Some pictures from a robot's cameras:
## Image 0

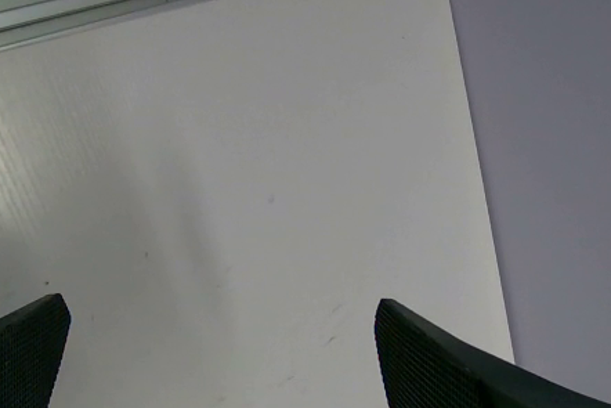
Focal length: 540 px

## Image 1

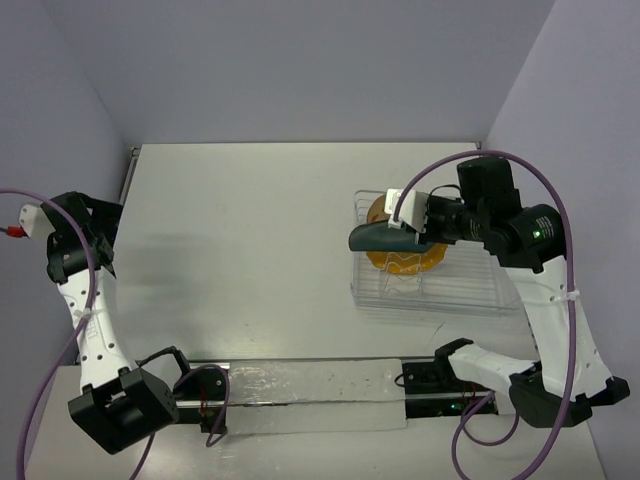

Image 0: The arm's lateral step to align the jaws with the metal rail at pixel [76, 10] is 0.106 m left.
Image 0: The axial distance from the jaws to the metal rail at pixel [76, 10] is 0.263 m.
